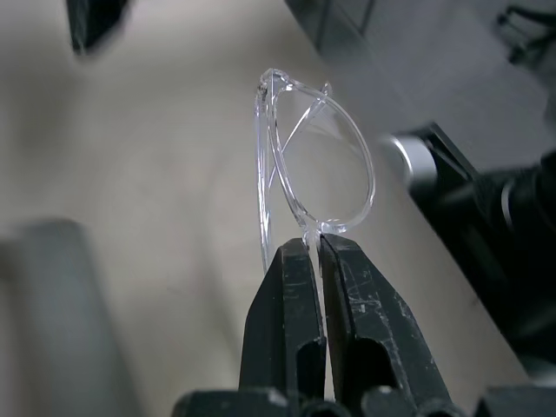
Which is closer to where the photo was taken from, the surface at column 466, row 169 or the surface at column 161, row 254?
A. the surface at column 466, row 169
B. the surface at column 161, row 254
B
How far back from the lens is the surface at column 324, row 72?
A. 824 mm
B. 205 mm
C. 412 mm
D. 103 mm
B
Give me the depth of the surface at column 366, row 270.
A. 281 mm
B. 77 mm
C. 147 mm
B
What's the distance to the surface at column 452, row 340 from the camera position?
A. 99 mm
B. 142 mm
B
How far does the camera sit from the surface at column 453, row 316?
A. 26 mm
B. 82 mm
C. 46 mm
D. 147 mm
D
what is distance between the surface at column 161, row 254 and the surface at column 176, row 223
15 mm
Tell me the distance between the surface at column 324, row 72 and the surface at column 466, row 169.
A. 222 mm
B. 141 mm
A
